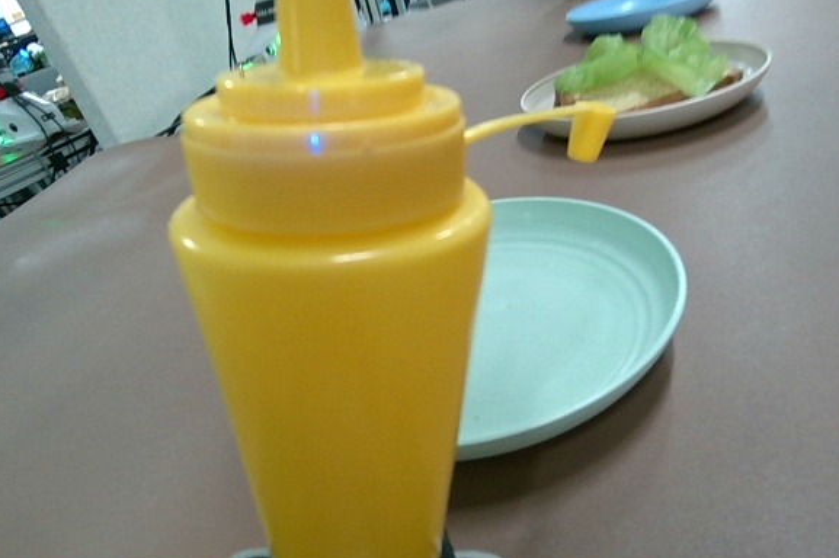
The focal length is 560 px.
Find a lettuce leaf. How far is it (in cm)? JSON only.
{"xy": [672, 53], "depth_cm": 46.2}
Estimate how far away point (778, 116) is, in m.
0.400
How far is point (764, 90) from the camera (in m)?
0.447
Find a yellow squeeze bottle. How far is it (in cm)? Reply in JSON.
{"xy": [330, 263], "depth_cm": 6.6}
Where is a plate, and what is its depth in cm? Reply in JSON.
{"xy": [585, 285], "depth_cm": 28.2}
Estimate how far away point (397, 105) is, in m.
0.068
